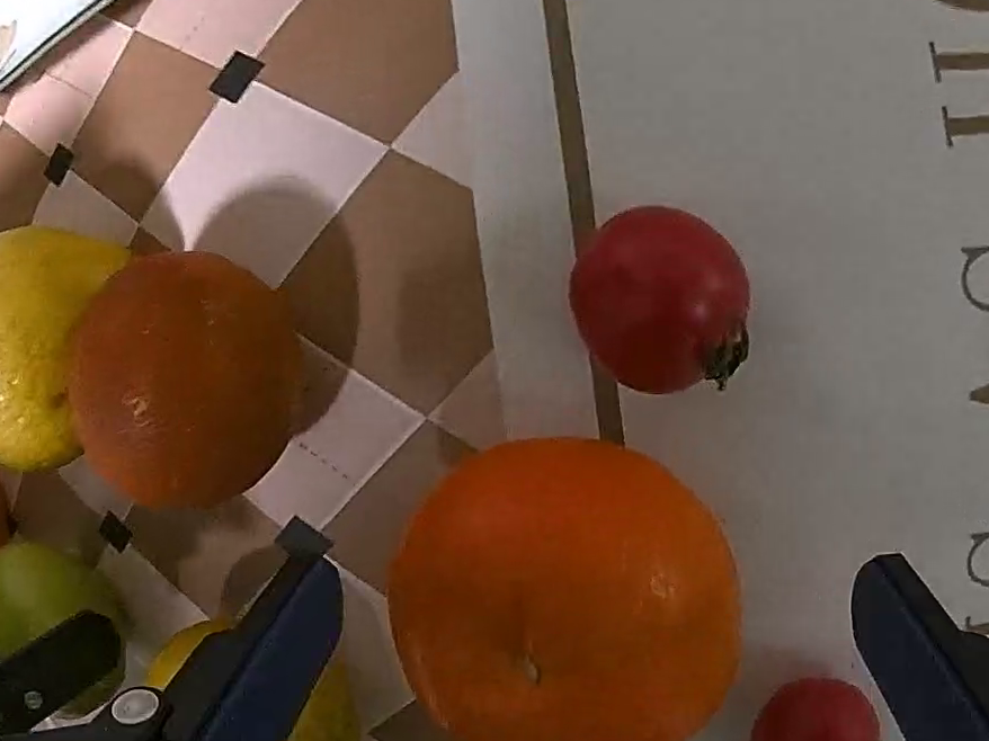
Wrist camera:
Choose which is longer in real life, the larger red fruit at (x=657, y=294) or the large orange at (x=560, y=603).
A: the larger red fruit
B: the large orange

B

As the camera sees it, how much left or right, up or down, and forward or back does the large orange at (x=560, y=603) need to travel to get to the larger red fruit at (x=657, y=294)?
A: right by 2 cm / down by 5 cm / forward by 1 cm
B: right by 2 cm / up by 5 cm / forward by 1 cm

B

